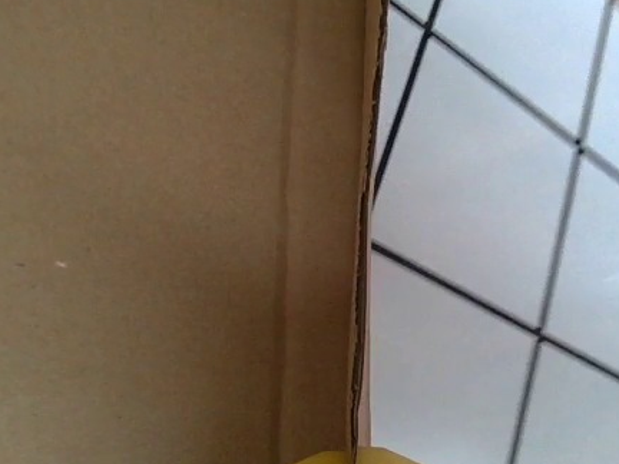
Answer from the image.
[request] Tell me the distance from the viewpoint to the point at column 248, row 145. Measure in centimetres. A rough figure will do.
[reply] 20 cm.
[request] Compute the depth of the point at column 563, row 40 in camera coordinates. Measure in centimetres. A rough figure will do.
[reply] 29 cm.
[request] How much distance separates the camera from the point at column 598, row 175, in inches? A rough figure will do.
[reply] 11 in.
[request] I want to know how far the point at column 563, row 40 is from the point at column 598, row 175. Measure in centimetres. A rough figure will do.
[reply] 7 cm.
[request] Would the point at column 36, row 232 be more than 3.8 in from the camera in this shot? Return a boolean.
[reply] True
